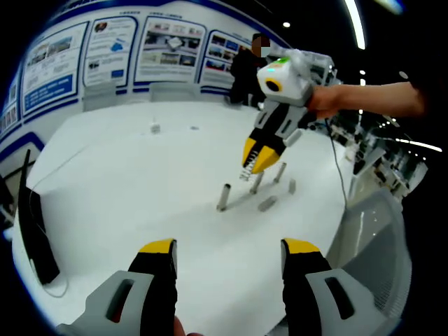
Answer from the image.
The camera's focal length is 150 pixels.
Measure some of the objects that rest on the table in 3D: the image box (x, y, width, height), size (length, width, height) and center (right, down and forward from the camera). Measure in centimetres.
- metal cylinder: [216, 183, 15, 28]; [1.3, 0.7, 5.7]; [-0.1, 5.5, 25.4] cm

